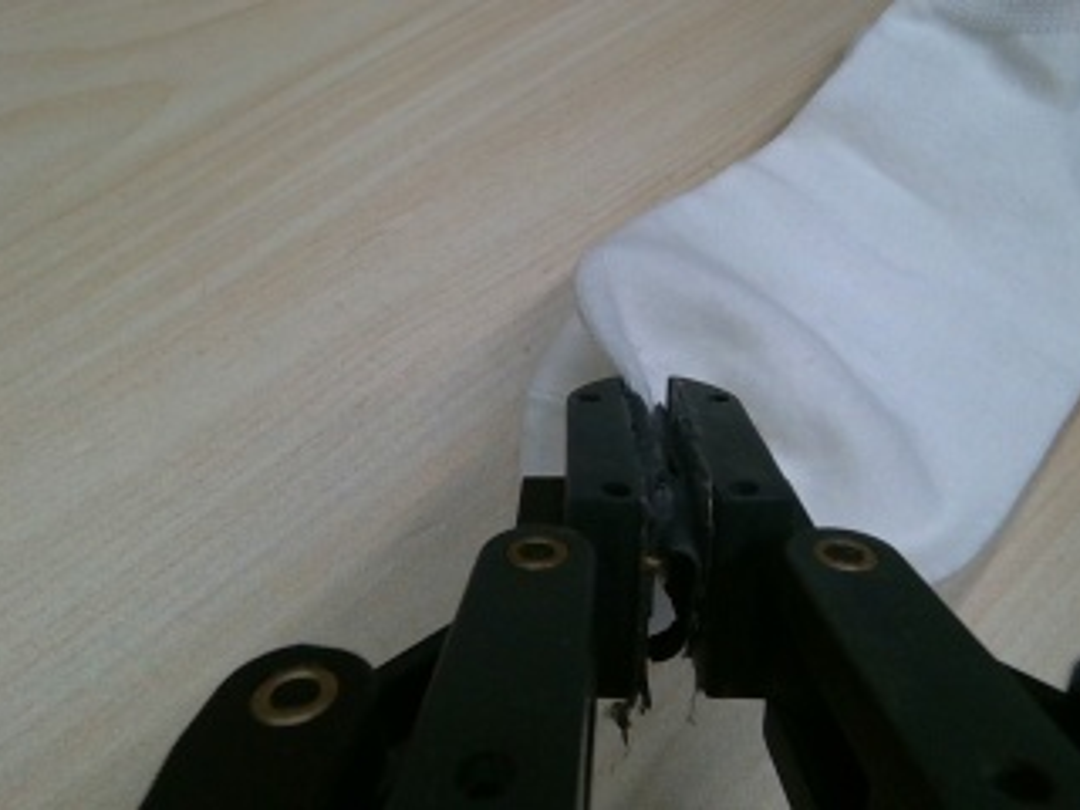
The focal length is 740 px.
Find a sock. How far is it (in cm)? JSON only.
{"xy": [919, 285], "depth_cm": 16.0}
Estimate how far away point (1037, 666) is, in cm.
12.9
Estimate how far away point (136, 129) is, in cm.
15.2
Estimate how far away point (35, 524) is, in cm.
11.6
